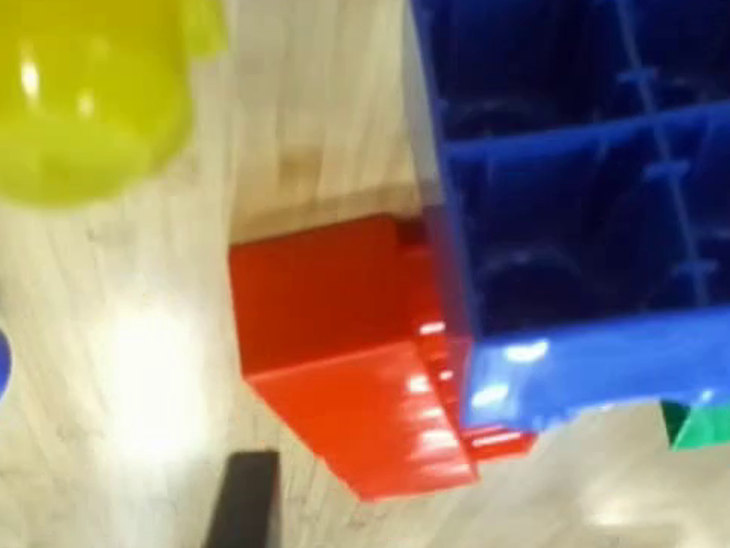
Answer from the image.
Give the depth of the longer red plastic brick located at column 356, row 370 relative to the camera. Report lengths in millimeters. About 237 millimeters
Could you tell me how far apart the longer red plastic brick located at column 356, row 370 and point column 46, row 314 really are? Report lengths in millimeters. About 79 millimeters
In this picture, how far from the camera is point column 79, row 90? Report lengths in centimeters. About 9.9 centimeters
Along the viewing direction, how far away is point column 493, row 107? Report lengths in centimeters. About 18.4 centimeters
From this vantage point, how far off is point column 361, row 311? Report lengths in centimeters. About 23.2 centimeters
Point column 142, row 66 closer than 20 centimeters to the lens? Yes
